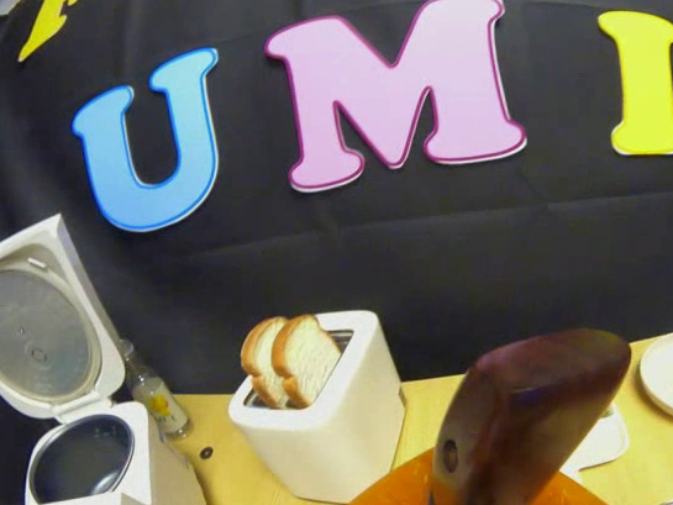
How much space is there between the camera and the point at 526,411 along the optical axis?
0.172 feet

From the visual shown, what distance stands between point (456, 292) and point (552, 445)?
22.76 inches

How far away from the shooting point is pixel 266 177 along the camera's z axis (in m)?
0.602

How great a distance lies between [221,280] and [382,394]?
0.366 m

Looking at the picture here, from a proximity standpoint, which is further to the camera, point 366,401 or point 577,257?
point 577,257

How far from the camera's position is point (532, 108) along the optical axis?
0.502 meters

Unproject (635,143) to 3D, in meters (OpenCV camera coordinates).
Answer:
(0.463, -0.217, 0.480)

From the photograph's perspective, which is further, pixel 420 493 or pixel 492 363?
pixel 420 493

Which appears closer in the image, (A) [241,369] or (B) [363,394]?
(B) [363,394]

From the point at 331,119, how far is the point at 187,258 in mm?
351

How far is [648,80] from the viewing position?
44.0 centimetres

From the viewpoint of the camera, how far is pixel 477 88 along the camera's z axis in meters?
0.510

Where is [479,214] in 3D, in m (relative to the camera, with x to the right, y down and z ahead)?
(0.215, -0.068, 0.567)

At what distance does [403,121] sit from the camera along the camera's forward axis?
54.6 centimetres

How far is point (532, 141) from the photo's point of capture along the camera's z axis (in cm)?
51.7

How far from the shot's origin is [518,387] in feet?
0.177

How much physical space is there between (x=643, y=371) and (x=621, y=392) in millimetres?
44
